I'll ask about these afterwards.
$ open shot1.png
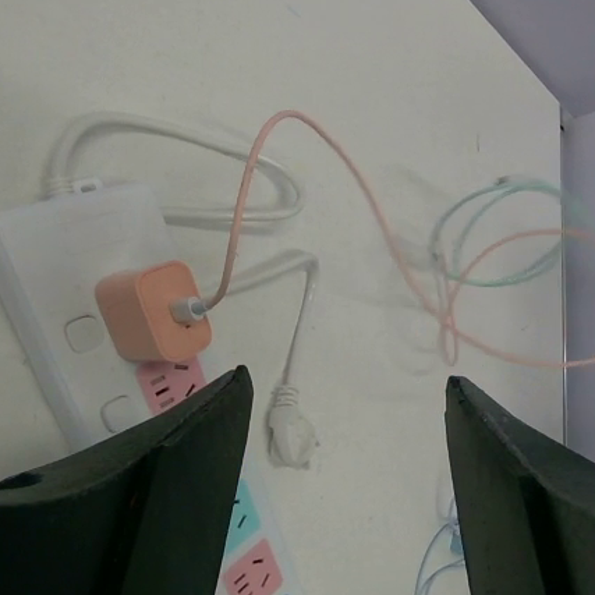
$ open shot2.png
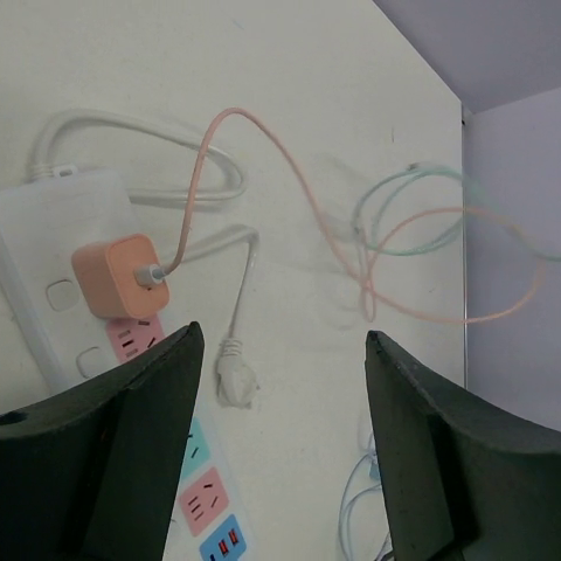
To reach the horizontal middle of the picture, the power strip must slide right.
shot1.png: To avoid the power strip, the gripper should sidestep right.
